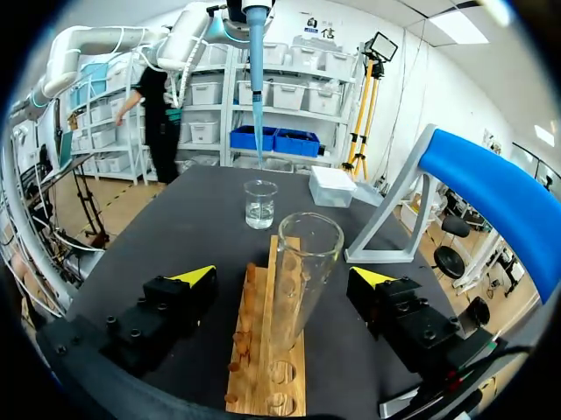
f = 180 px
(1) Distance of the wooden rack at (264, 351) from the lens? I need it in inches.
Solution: 4.4 inches
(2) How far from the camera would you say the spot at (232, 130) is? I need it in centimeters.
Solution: 170.3 centimeters
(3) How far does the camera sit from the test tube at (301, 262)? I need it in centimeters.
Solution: 5.9 centimeters
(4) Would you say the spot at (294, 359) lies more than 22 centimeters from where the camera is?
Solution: Nope
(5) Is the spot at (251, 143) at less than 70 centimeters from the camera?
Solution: Nope
